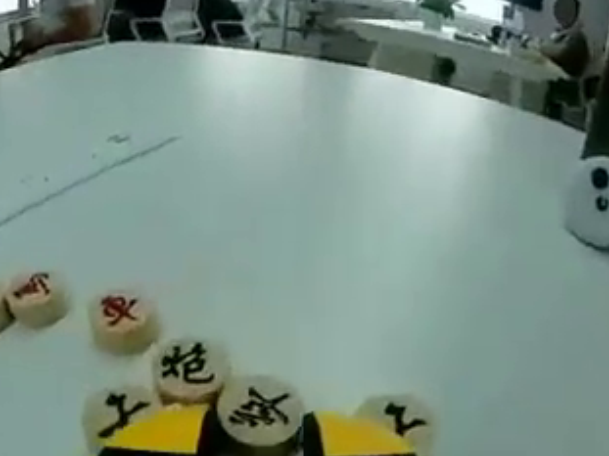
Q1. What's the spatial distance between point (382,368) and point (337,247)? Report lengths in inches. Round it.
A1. ~3 inches.

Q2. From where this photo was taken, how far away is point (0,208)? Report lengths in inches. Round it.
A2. ~8 inches.

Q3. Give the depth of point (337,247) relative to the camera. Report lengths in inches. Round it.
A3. ~8 inches.

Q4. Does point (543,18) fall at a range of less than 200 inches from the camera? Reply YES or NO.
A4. YES.

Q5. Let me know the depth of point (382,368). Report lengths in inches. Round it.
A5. ~6 inches.

